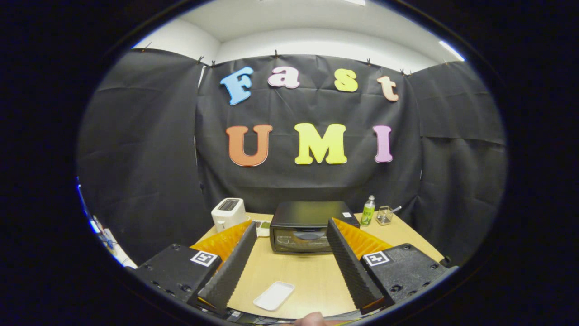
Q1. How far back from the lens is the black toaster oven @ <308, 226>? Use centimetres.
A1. Approx. 46 cm.

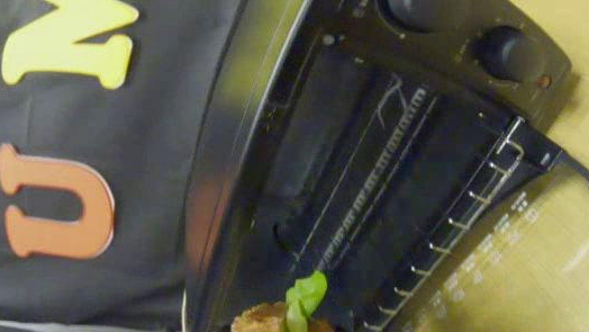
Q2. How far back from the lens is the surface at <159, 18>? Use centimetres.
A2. Approx. 56 cm.

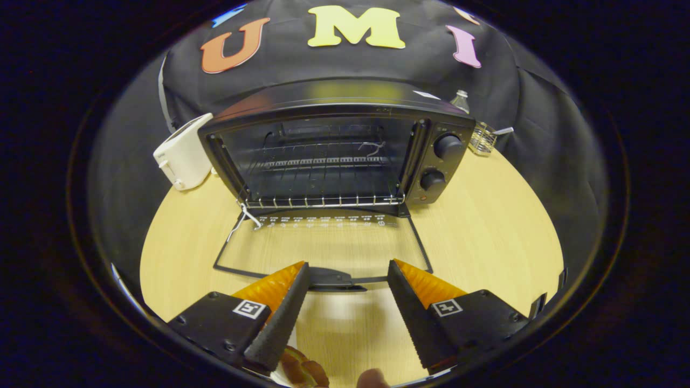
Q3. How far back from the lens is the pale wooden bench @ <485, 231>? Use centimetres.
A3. Approx. 24 cm.

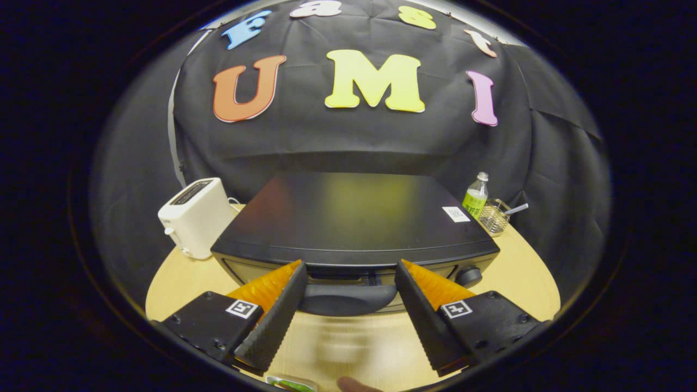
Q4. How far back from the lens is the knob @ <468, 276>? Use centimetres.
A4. Approx. 14 cm.

